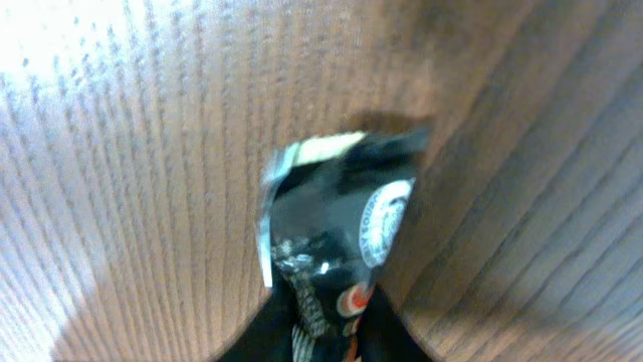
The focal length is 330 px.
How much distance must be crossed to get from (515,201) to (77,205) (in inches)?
4.42

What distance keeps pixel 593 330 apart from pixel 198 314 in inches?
5.45

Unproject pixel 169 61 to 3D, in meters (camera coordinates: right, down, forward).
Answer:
(-0.030, -0.023, 0.063)

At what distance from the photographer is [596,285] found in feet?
0.33

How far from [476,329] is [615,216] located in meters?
0.06

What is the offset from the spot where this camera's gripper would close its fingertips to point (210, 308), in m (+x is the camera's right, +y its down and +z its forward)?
(-0.037, 0.009, 0.015)

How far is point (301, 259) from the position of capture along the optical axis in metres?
0.07

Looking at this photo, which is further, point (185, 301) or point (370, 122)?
point (185, 301)

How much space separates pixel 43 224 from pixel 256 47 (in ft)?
0.26

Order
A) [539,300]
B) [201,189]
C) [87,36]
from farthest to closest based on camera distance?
[539,300]
[201,189]
[87,36]

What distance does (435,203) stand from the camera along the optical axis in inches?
3.23

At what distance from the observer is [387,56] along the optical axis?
0.06m

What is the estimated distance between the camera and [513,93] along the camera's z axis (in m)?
0.07

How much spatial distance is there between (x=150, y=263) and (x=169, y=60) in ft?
0.21

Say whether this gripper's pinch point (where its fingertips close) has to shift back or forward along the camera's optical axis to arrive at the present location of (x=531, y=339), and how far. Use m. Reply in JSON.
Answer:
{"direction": "forward", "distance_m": 0.022}

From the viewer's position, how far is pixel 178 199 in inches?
3.26

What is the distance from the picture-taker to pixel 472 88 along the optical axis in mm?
65

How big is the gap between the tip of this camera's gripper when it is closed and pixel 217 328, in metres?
0.05

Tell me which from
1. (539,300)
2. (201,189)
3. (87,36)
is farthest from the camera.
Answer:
(539,300)

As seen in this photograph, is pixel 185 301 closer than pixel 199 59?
No

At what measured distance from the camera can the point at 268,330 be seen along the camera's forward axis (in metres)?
0.06

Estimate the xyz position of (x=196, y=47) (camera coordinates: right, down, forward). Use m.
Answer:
(-0.024, -0.025, 0.061)

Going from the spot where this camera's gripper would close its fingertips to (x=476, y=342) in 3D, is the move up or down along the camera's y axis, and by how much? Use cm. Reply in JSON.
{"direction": "down", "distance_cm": 2.6}

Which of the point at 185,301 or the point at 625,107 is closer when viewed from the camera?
the point at 625,107

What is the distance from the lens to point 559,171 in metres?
0.08

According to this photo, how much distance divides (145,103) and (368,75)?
0.05m

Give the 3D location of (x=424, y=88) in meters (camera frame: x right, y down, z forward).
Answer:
(0.020, -0.018, 0.065)
